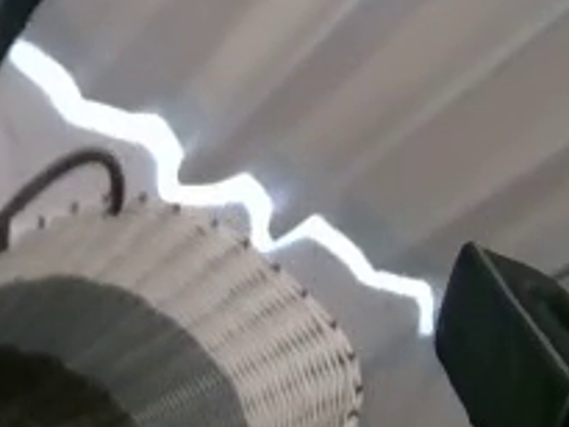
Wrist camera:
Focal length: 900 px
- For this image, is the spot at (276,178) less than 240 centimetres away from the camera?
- yep
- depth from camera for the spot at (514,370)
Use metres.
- Looks like 0.193 metres.
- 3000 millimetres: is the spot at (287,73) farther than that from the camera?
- nope
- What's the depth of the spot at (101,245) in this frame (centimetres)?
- I'd estimate 82.7 centimetres.
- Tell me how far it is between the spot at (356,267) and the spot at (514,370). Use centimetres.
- Roughly 157.3 centimetres.
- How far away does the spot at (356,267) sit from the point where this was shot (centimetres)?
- The spot at (356,267) sits about 176.2 centimetres away.
